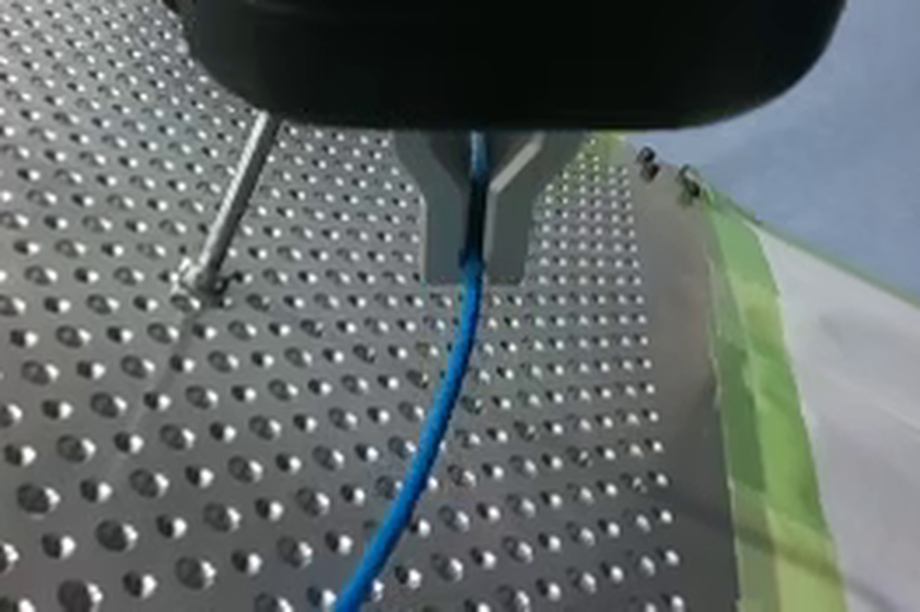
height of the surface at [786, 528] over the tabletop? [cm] 0.0 centimetres
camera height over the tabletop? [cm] 18.7 centimetres
